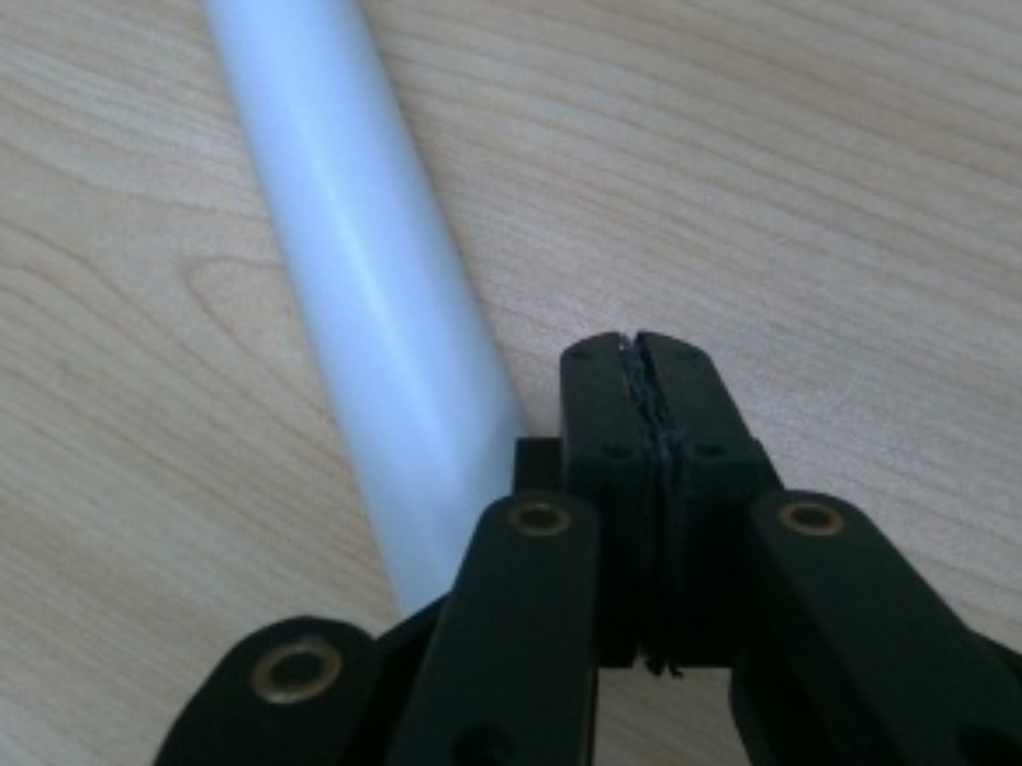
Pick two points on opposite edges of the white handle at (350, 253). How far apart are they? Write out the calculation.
Actual size ≈ 2.6 cm
Edges: (291, 273), (443, 222)
Size in the image = √((443 − 291)² + (273 − 222)²) = 160 px
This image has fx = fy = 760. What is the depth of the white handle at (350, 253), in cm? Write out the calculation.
Depth = focal length × actual size ÷ size in the image = 760 × 2.6 ÷ 160 = 12.3 cm
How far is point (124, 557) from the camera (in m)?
0.122
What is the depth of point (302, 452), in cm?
12.5
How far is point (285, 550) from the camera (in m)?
0.121
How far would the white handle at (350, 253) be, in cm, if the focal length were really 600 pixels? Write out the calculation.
Depth = focal length × actual size ÷ size in the image = 600 × 2.6 ÷ 160 = 9.8 cm
